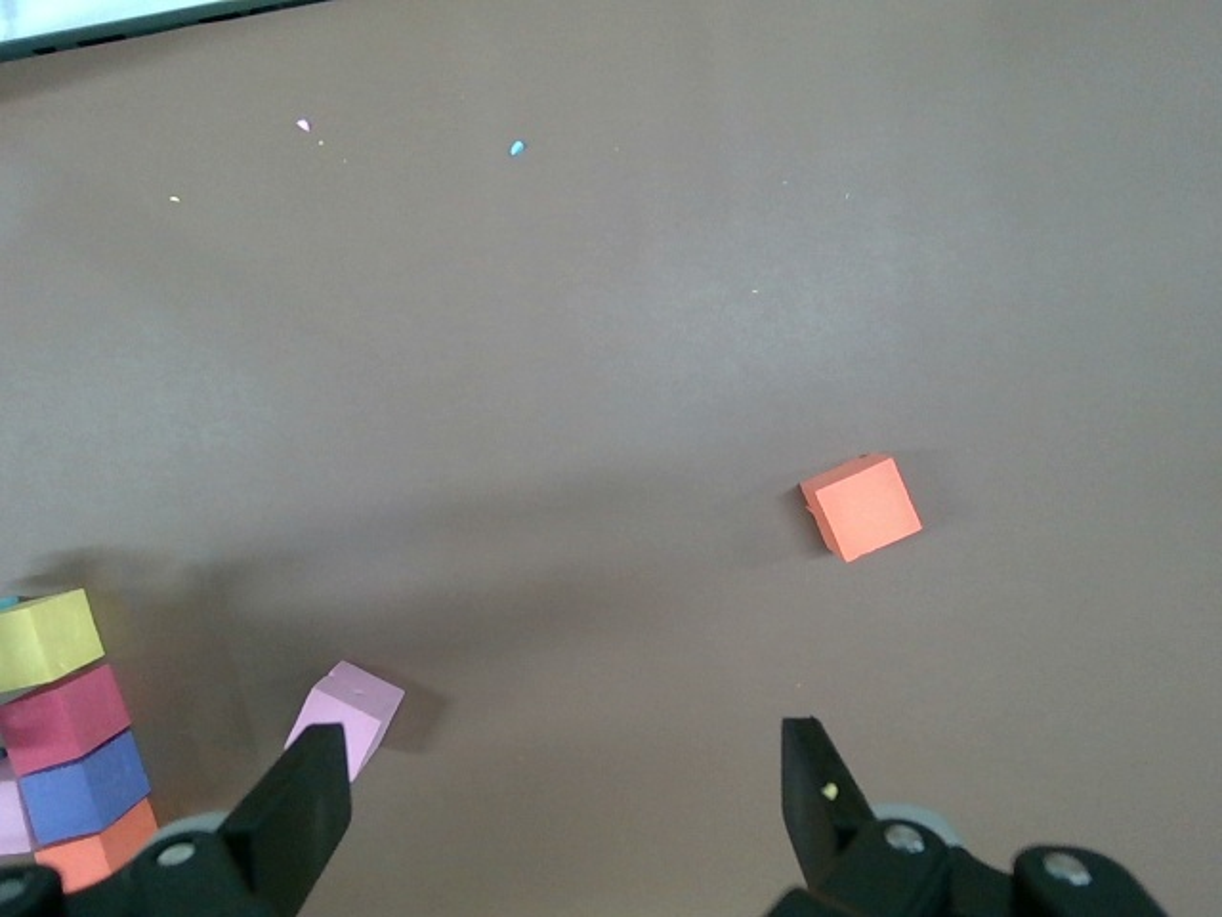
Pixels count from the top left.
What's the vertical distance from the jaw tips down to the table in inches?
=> 17.7
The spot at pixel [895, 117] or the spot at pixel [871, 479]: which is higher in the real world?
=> spot at pixel [871, 479]
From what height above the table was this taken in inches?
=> 23.8
